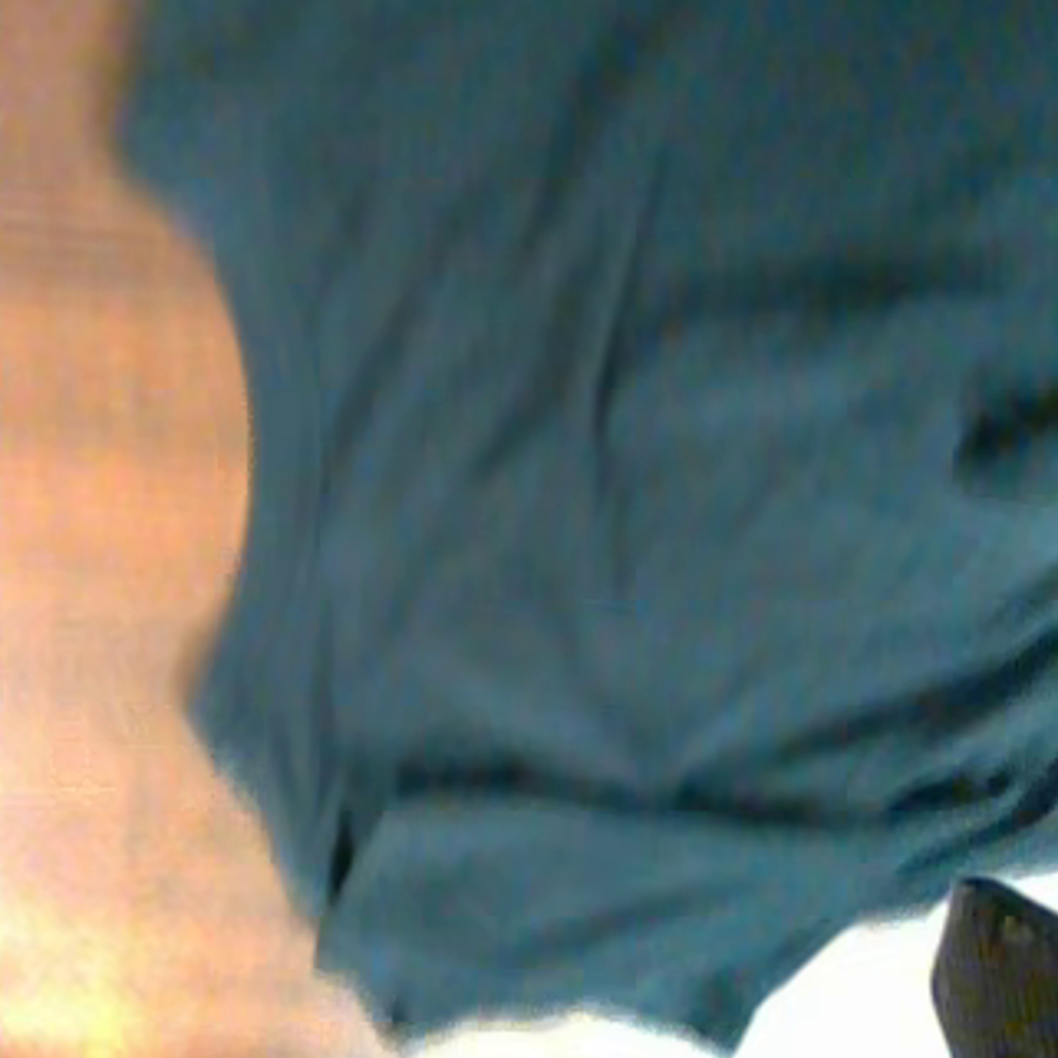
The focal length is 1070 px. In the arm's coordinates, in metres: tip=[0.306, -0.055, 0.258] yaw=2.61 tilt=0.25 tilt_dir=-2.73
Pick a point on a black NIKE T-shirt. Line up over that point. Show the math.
Black NIKE T-shirt: pixel (861, 318)
Going straight down, the gripper lands at: (305, 461)
Gap right in the picture ≈ 0.191 m
Gap up in the picture ≈ 0.048 m
Picture right, in the arm's axes = (cos(yaw), sin(yaw)) = (cos(2.61), sin(2.61)) = (-0.862, 0.507)
Picture up, in the arm's axes = (-sin(yaw), cos(yaw)) = (-0.507, -0.862)
Move = gap right · picture right + gap up · picture up = 0.191 · (-0.862, 0.507) + 0.048 · (-0.507, -0.862) = (-0.189, 0.055) m
Target = tip + move = (0.306, -0.055) + (-0.189, 0.055) = (0.117, 0.000) m
Distance to move = √((-0.189)² + 0.055²) = 0.197 m
Already lined up (within 0.02 m)? 0.197 ≥ 0.02, so no
